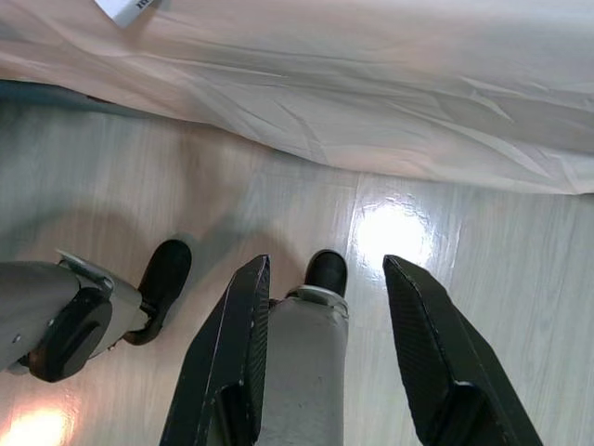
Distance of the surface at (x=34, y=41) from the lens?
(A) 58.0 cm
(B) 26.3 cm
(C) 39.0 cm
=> (B) 26.3 cm
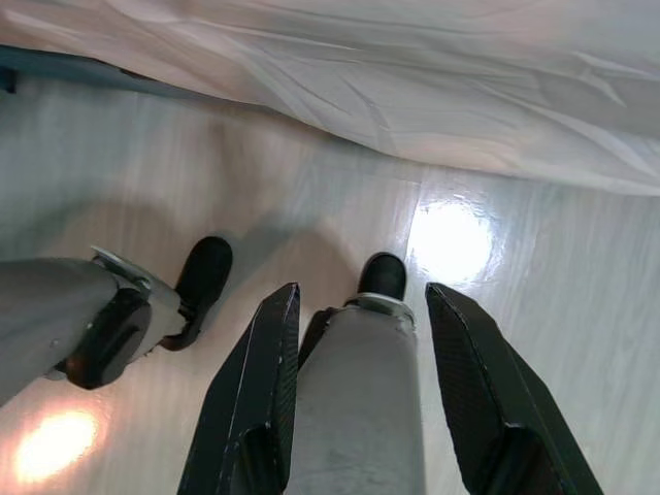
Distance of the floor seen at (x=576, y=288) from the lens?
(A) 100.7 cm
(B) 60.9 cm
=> (B) 60.9 cm
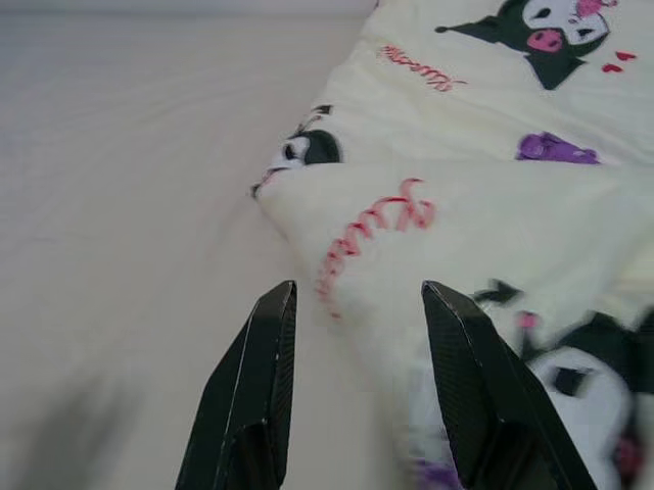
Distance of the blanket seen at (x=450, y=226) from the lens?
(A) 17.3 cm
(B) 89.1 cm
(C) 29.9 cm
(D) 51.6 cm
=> (C) 29.9 cm
